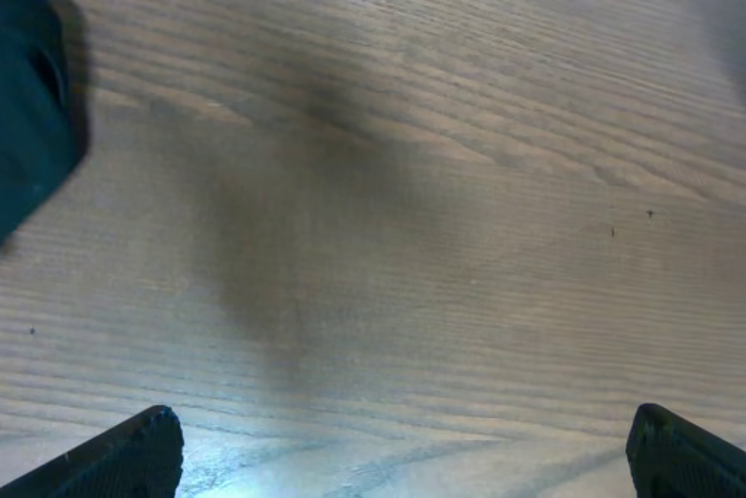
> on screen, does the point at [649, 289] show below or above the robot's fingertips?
Above
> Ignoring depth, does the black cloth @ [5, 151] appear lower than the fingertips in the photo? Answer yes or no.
No
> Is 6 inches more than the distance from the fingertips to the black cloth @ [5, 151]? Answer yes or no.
No
